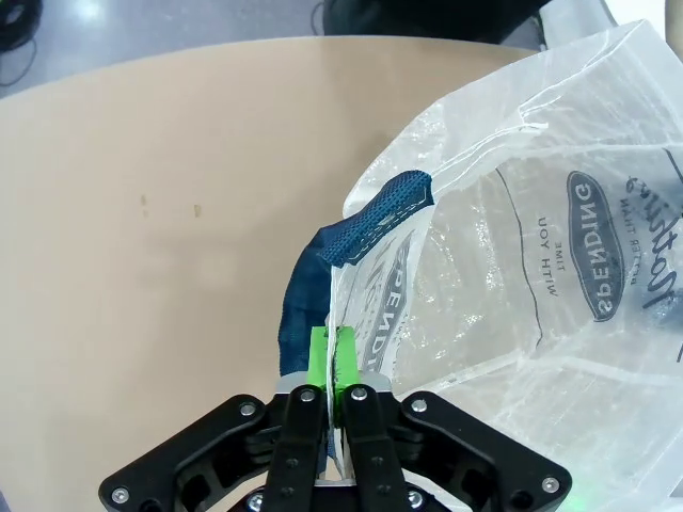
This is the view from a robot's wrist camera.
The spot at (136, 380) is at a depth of 34.8 cm.
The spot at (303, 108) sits 38.9 cm from the camera.
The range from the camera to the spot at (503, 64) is 43.9 cm.
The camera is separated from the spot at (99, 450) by 33.5 cm.
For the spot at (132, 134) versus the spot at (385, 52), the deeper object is the spot at (385, 52).
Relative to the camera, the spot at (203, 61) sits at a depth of 37.0 cm.
